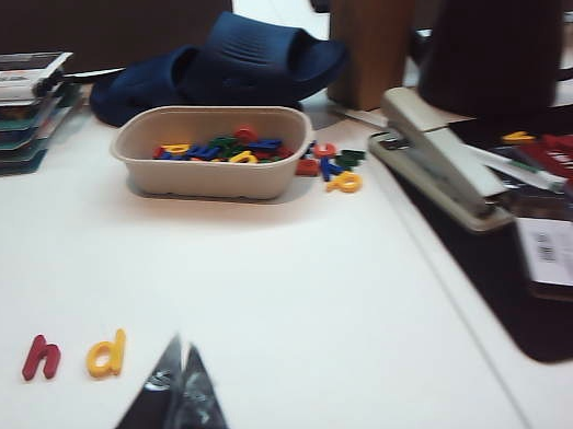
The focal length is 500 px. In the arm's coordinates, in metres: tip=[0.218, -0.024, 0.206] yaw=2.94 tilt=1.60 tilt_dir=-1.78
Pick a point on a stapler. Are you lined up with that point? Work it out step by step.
Stapler: at (437, 157)
Spot straight below the gripper: below the picture
Error right in the picture ≈ 0.163 m
Error up in the picture ≈ 0.307 m
Picture right, in the arm's axes = (cos(yaw), sin(yaw)) = (cos(2.94), sin(2.94)) = (-0.980, 0.200)
Picture up, in the arm's axes = (-sin(yaw), cos(yaw)) = (-0.200, -0.980)
Move = error right · picture right + error up · picture up = 0.163 · (-0.980, 0.200) + 0.307 · (-0.200, -0.980) = (-0.221, -0.268) m
Goal = tip + move = (0.218, -0.024) + (-0.221, -0.268) = (-0.003, -0.292) m
Length of the move = √((-0.221)² + (-0.268)²) = 0.347 m
Lined up (within 0.02 m)? 0.347 ≥ 0.02, so no
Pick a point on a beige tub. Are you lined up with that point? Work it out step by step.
Beige tub: at (213, 152)
Spot straight below the gripper: below the picture
Error right in the picture ≈ -0.033 m
Error up in the picture ≈ 0.382 m
Picture right, in the arm's axes = (cos(yaw), sin(yaw)) = (cos(2.94), sin(2.94)) = (-0.980, 0.200)
Picture up, in the arm's axes = (-sin(yaw), cos(yaw)) = (-0.200, -0.980)
Move = error right · picture right + error up · picture up = -0.033 · (-0.980, 0.200) + 0.382 · (-0.200, -0.980) = (-0.044, -0.381) m
Goal = tip + move = (0.218, -0.024) + (-0.044, -0.381) = (0.174, -0.405) m
Length of the move = √((-0.044)² + (-0.381)²) = 0.384 m
Lined up (within 0.02 m)? 0.384 ≥ 0.02, so no
